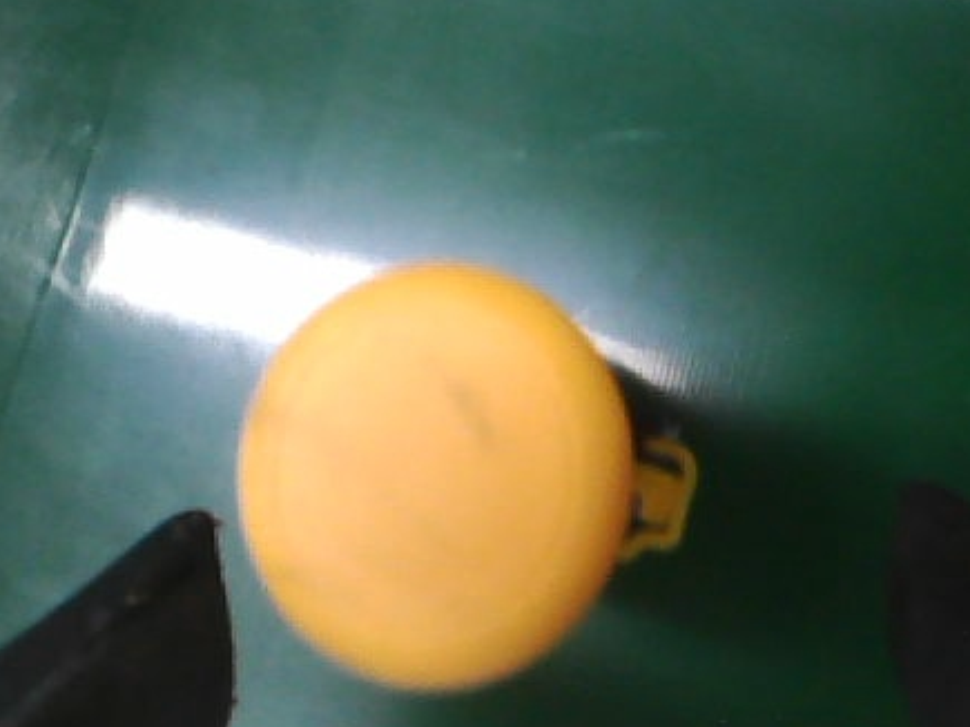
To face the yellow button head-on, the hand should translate 1.3 centimeters left and 1.9 centimeters up.
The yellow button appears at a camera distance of 10.7 centimeters.
